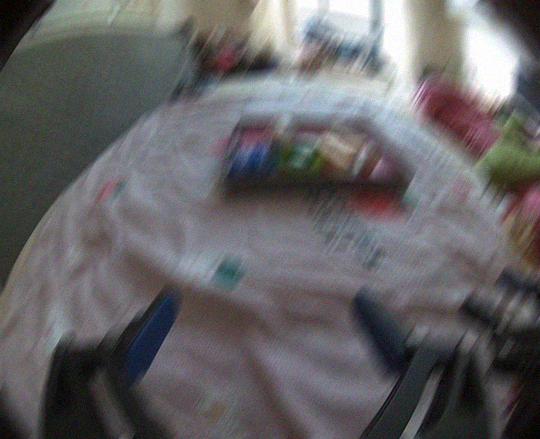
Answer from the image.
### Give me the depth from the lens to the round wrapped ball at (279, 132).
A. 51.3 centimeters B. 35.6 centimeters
B.

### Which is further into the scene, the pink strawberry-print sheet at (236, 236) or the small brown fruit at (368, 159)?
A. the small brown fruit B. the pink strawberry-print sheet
A.

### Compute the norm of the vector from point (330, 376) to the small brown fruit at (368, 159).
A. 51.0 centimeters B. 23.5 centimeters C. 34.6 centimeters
C.

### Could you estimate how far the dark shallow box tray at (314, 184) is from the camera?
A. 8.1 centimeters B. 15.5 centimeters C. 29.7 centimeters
C.

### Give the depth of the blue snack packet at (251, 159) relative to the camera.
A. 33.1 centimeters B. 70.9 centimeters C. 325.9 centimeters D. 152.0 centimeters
A.

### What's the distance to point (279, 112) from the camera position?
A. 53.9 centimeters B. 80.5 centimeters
A.

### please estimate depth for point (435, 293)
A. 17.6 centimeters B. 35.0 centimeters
A.

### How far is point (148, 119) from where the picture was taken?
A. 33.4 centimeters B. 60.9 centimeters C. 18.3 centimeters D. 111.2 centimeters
B.

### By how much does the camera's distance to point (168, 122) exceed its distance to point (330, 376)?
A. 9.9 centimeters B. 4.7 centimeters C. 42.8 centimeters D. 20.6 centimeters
C.

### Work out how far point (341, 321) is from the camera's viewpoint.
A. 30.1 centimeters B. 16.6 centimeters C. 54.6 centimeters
B.

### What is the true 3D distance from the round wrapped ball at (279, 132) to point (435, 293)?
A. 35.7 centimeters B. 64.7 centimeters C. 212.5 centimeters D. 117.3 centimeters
A.

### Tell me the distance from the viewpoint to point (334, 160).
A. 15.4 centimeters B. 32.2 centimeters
B.

